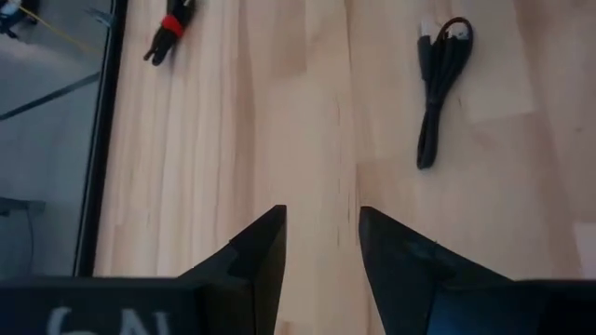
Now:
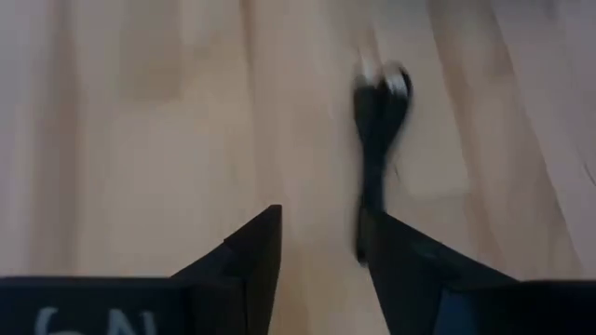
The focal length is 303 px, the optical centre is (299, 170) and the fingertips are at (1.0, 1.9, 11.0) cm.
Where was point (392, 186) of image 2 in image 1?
[453, 117]
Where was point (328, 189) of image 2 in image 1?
[403, 125]
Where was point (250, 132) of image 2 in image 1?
[349, 92]
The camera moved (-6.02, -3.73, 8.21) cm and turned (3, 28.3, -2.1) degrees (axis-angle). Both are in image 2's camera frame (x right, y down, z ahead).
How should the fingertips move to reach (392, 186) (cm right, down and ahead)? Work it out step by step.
Same point in image 1: (453, 117)
Lens distortion: small
With the camera's turn undone = (453, 117) rotated by (-3, -28.3, 2.1) degrees = (293, 141)
Disparity in x = 293 - 392 = -99 px
Pixels from centre = 293 - 299 = -6 px
Depth = (focal length × move right - pixels from centre × move ahead) / disparity = (303 × (-6.02) - (-6) × 8.21) / (-99) = (-1824.06 - (-49.26)) / (-99) = -1774.8 / (-99) = 17.9 cm
Right of the camera = (x - centre x) × depth / focal length = (392 - 299) × 17.9 / 303 = 5.5 cm
Down from the camera = (y - centre y) × depth / focal length = (186 - 170) × 17.9 / 303 = 0.9 cm
From the fingertips = (right, down, depth) - fingertips = (5.5, 0.9, 17.9) - (1.0, 1.9, 11.0) = (4.5, -1.0, 6.9) cm
Between the fingers? no
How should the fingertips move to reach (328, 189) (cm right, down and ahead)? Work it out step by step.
Same point in image 1: (403, 125)
Lens distortion: small
With the camera's turn undone = (403, 125) rotated by (-3, -28.3, 2.1) degrees = (250, 144)
Disparity in x = 250 - 328 = -78 px
Pixels from centre = 250 - 299 = -49 px
Depth = (focal length × move right - pixels from centre × move ahead) / disparity = (303 × (-6.02) - (-49) × 8.21) / (-78) = (-1824.06 - (-402.29)) / (-78) = -1421.77 / (-78) = 18.2 cm
Right of the camera = (x - centre x) × depth / focal length = (328 - 299) × 18.2 / 303 = 1.7 cm
Down from the camera = (y - centre y) × depth / focal length = (189 - 170) × 18.2 / 303 = 1.1 cm
From the fingertips = (right, down, depth) - fingertips = (1.7, 1.1, 18.2) - (1.0, 1.9, 11.0) = (0.7, -0.8, 7.2) cm
Between the fingers? no
